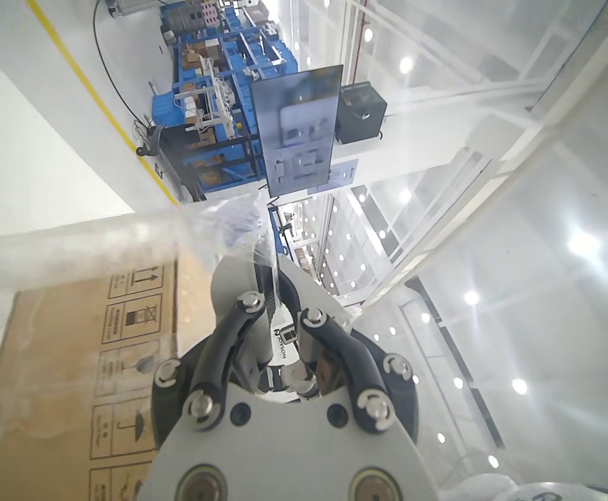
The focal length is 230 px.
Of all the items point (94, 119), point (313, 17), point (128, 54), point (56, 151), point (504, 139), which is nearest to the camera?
point (56, 151)

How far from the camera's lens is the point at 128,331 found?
0.165 metres

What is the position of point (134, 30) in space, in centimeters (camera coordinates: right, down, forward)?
(-175.9, -253.2, 230.9)

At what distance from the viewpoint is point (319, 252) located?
22.801 ft

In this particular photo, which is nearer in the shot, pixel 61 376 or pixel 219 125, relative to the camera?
pixel 61 376

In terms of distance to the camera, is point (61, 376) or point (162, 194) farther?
point (162, 194)

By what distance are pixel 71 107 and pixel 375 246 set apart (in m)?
5.645

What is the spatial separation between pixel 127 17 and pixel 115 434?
371.0cm

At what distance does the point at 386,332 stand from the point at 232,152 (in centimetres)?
595.4

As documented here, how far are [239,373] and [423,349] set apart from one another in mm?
6178

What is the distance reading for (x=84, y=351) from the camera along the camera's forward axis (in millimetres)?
156

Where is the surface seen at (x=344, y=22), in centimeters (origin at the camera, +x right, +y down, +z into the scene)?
(100.1, -432.9, 395.9)

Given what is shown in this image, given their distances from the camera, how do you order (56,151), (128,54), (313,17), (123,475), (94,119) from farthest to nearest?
(313,17)
(128,54)
(94,119)
(56,151)
(123,475)

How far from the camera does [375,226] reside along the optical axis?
5576 millimetres

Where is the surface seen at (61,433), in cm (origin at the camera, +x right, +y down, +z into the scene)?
(-15.6, 12.2, 13.6)

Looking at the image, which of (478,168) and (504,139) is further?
(478,168)

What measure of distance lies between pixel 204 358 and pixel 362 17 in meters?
5.857

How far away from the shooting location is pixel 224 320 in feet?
0.285

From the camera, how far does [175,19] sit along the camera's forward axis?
3.534 metres

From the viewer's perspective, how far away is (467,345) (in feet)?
13.877

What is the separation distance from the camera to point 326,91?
6.376 feet

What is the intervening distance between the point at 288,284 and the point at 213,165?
2.953 m

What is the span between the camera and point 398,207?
5.166 m
